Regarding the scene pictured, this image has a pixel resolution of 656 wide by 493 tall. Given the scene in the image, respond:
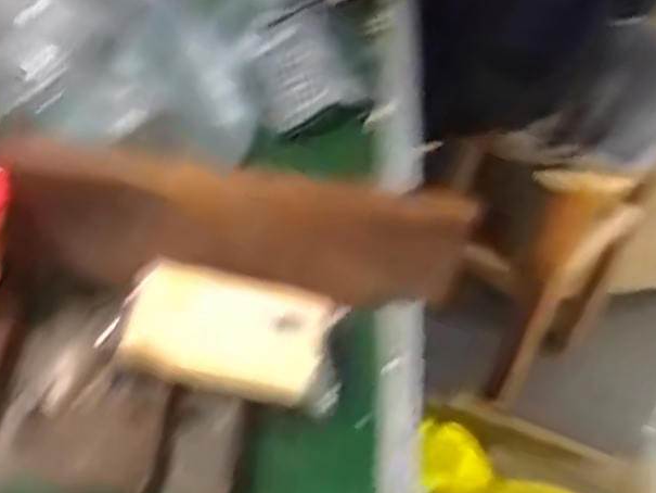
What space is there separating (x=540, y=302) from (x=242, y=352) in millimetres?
1088

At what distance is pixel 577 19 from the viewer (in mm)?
927

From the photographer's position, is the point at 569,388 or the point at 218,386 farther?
the point at 569,388

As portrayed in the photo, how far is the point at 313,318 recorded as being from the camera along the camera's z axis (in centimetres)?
44.4

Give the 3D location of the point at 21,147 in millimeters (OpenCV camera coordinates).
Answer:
(-148, -48, 409)

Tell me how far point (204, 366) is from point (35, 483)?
0.327ft

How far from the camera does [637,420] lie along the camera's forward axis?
150.0 cm

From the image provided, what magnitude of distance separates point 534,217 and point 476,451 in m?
0.662

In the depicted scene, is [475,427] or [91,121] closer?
[91,121]

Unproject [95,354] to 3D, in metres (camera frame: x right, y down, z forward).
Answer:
(-0.109, 0.050, 0.393)

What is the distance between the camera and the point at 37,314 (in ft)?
1.566

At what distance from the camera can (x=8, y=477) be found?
0.393 metres

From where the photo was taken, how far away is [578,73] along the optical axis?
3.086 feet

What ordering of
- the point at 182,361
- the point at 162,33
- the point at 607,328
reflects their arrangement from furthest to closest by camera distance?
the point at 607,328, the point at 162,33, the point at 182,361

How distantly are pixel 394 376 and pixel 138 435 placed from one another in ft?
0.458

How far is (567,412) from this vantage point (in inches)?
59.61

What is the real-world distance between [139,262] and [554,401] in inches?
46.78

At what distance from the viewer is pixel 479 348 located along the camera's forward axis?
149.8 centimetres

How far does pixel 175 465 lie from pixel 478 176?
1.151 metres

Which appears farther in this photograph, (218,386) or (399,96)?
(399,96)

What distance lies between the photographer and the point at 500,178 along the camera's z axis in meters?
1.510

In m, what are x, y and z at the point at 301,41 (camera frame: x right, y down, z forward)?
(-0.020, -0.142, 0.622)

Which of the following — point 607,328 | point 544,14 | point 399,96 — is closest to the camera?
point 399,96
